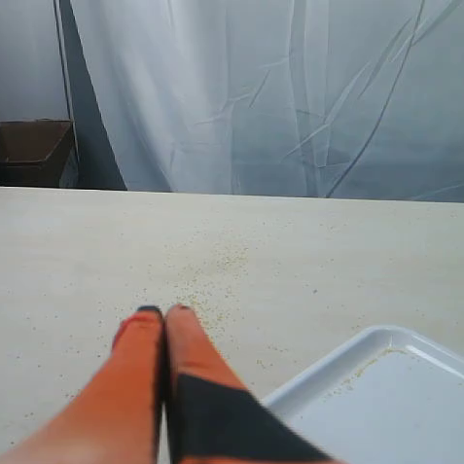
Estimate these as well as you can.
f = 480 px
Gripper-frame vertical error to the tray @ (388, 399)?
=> down 17.7cm
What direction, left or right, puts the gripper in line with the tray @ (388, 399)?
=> right
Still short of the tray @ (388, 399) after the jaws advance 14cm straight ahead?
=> yes
